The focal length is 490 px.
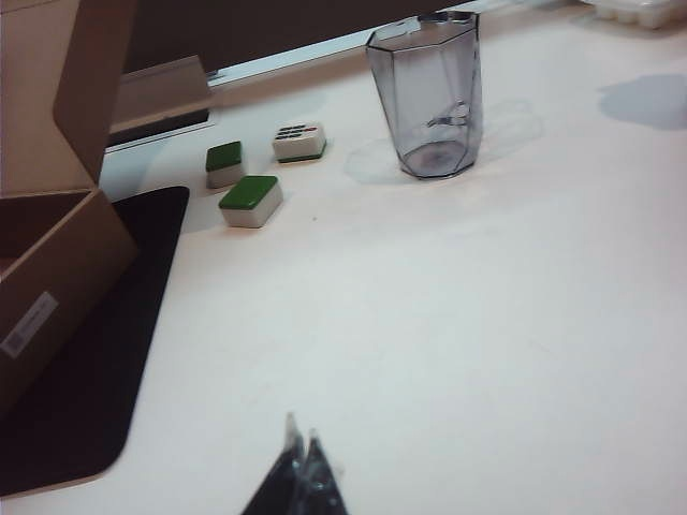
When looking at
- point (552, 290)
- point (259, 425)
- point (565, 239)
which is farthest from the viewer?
point (565, 239)

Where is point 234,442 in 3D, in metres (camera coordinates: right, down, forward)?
(-0.055, 0.089, 0.234)

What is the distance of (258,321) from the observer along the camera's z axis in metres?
0.30

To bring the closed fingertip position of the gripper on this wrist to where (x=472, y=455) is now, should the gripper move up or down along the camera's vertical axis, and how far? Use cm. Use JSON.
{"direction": "down", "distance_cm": 4.6}

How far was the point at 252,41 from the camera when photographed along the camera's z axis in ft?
2.14

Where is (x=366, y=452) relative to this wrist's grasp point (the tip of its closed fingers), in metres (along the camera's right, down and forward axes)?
(0.016, 0.050, 0.120)

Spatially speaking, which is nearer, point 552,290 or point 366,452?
point 366,452

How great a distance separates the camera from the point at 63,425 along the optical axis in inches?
10.33

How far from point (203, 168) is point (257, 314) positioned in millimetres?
239

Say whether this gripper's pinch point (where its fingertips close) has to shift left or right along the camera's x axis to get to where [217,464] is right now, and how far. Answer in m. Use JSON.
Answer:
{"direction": "left", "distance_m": 0.052}

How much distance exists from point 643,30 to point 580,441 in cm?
50.6

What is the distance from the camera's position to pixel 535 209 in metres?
0.33

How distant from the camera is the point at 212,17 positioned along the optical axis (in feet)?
2.06

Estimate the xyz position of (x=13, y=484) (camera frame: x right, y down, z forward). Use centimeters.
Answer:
(-16.6, 11.3, 23.9)

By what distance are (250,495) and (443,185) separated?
25.2 cm

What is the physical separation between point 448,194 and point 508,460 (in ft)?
0.67

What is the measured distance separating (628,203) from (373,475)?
0.760ft

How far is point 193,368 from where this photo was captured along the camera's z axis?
27.8 cm

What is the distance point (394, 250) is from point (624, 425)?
6.46 inches

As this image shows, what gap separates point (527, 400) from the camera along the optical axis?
0.22 m

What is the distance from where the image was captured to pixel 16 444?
258 mm

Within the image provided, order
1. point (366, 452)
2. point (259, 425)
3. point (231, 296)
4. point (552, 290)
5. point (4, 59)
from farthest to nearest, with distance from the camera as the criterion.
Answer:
point (4, 59)
point (231, 296)
point (552, 290)
point (259, 425)
point (366, 452)

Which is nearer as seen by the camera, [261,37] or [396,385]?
[396,385]

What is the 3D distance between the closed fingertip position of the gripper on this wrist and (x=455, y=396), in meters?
0.15

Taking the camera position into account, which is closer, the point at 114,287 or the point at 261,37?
the point at 114,287

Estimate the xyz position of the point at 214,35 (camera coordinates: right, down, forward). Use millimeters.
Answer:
(-177, -288, 641)

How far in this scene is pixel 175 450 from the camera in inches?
9.38
